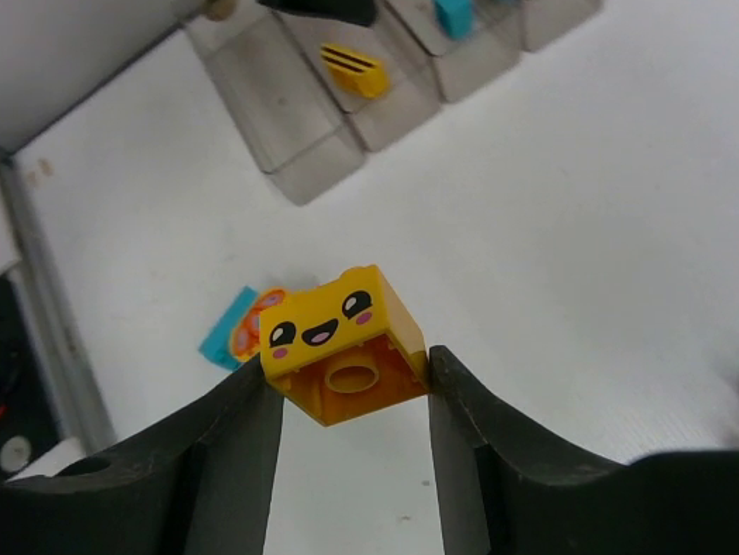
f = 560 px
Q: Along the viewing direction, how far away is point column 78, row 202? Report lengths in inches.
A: The camera is 22.5 in from point column 78, row 202.
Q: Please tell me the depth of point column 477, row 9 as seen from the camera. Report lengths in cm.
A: 49.5 cm, roughly.
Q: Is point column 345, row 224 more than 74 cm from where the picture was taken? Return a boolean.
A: False
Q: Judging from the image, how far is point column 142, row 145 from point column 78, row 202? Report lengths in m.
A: Approximately 0.089 m.
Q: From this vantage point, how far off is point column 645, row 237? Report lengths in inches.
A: Roughly 15.4 in from the viewpoint.
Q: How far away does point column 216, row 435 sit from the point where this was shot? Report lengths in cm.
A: It's about 8.8 cm away.
